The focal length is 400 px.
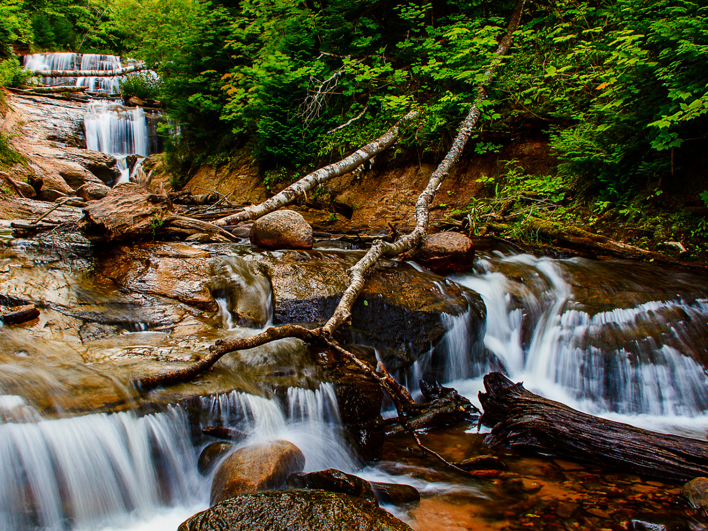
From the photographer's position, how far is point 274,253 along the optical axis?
5.81 metres

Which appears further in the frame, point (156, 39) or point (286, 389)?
point (156, 39)

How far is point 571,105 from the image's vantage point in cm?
825

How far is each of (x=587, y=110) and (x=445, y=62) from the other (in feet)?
10.2

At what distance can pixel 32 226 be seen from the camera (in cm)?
554

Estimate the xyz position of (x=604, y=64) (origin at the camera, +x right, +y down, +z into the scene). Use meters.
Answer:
(4.47, -3.62, 7.64)

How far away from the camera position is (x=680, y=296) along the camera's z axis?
17.7 ft

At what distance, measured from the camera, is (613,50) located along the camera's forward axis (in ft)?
24.1

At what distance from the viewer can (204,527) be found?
227cm

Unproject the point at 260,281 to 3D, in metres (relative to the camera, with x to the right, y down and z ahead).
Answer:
(-1.24, 0.21, 5.20)

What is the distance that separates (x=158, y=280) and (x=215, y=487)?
9.41 ft

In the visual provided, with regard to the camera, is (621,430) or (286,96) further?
(286,96)

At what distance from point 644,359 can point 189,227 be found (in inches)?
252

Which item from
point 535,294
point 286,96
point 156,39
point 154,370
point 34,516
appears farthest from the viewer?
point 156,39

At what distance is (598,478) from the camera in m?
3.31

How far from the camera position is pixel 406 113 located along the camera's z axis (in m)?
9.71

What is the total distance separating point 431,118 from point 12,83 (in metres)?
18.7

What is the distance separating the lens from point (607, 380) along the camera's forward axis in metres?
4.80

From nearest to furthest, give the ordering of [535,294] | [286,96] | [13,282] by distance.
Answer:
[13,282], [535,294], [286,96]

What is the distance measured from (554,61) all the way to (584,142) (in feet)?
8.94

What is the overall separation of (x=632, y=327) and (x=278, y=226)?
4.81 meters

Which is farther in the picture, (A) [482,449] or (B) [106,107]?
(B) [106,107]

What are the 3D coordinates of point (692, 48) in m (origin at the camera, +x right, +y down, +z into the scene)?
(3.95, -2.55, 5.07)
